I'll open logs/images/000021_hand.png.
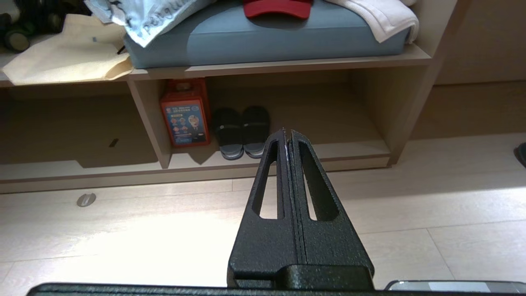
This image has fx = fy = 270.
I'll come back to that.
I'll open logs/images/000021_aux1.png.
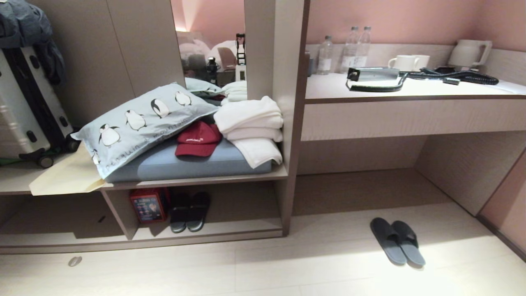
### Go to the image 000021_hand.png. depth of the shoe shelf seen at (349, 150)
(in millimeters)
961 mm

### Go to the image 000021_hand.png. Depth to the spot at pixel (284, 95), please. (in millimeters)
1222 mm

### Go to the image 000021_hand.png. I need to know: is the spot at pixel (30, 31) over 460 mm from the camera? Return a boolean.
True

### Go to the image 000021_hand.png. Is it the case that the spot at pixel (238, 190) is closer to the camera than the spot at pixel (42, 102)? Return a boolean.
True

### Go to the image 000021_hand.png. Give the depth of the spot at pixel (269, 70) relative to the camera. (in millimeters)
687 mm

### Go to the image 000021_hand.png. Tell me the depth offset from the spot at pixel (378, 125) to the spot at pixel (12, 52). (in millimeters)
-258 mm

